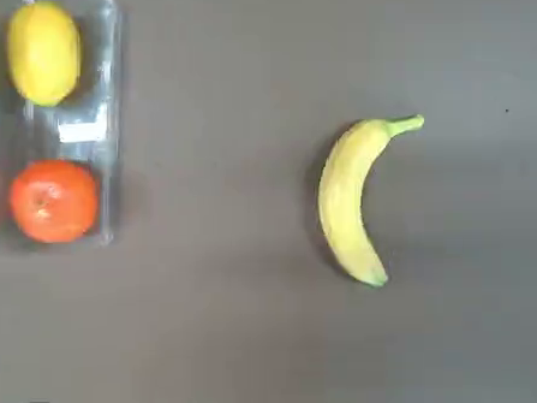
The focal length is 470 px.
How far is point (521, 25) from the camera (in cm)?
43.4
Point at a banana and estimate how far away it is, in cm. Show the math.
Location: (351, 200)
Endpoints: (344, 269), (378, 119)
Apparent span = √((378 − 344)² + (269 − 119)²) = 154 px
True span ≈ 14.8 cm
Distance = focal length × true span / apparent span = 470 × 14.8 / 154 = 45.2 cm
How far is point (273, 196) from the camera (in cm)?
47.6
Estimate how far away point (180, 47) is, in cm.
44.0
